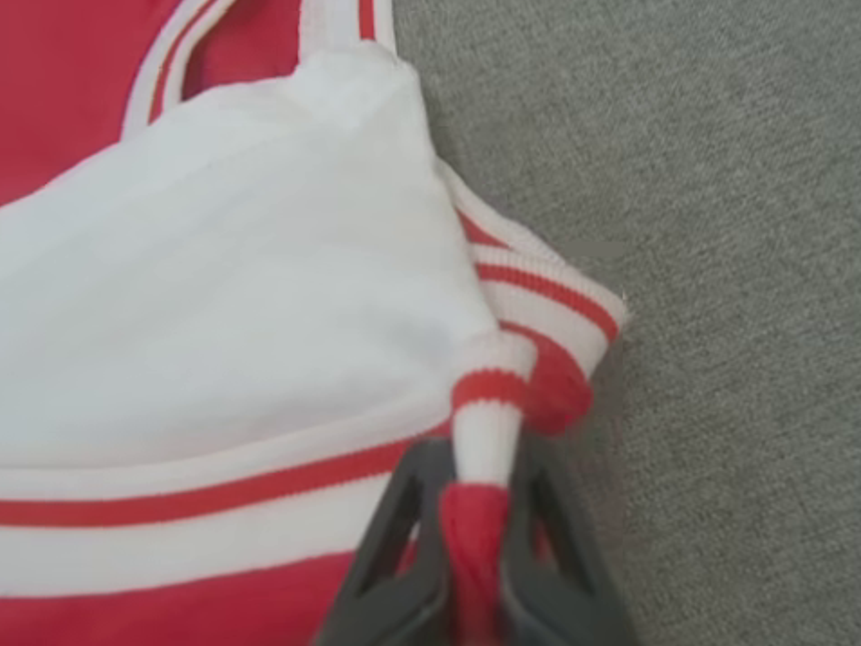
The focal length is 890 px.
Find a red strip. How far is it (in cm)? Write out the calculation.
Pixel: (535, 284)
Edges: (484, 263), (618, 327)
Size in the image = sqrt((618 - 484)^2 + (327 - 263)^2) = 148 px
True size ≈ 2.3 cm
Distance = focal length * true size / size in the image = 890 * 2.3 / 148 = 13.8 cm
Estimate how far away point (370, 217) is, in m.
0.146
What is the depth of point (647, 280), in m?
0.150
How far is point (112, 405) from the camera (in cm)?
14.4
